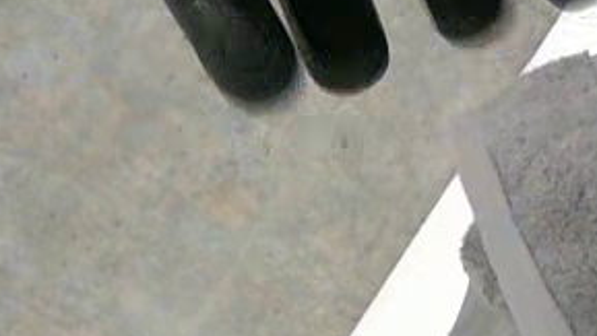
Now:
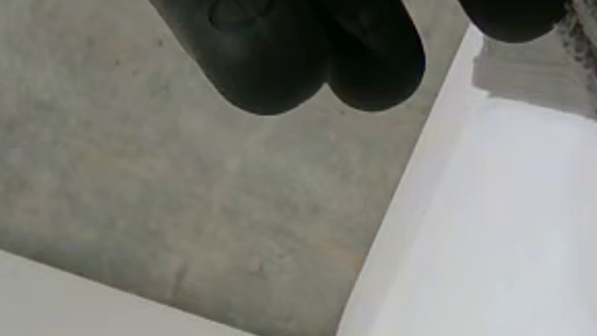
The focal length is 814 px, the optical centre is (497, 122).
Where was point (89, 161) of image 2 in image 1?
[25, 326]
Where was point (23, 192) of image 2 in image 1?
out of view
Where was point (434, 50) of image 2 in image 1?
[373, 264]
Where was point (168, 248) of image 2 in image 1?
out of view
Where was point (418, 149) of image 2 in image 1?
out of view
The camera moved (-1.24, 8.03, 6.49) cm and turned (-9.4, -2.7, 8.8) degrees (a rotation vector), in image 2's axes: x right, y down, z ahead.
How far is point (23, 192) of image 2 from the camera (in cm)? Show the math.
Match in image 1: out of view, so can't triangulate
Depth ≈ 63.3 cm
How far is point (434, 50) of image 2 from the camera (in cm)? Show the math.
Match in image 1: (373, 264)
Lens distortion: small
Corrected for the turn = (373, 264) rotated by (9.4, 2.7, -8.8) degrees = (426, 143)
Shift in y = 143 - 50 = 93 px
Pixels from centre = 143 - 122 = 21 px
Depth = (focal length × move down - pixels from centre × move ahead) / shift = (814 × 8.03 - 21 × 6.49) / 93 = (6536.42 - 136.29) / 93 = 6400.13 / 93 = 68.8 cm
